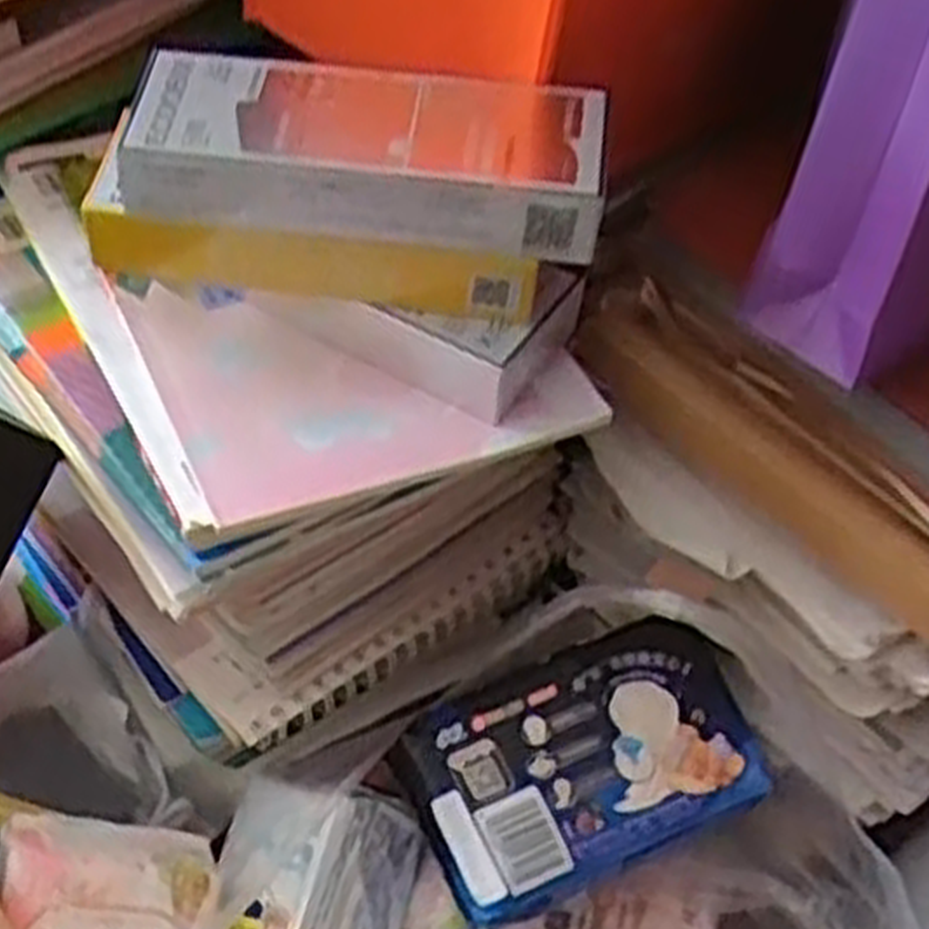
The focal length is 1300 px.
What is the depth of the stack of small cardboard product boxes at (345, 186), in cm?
52.0
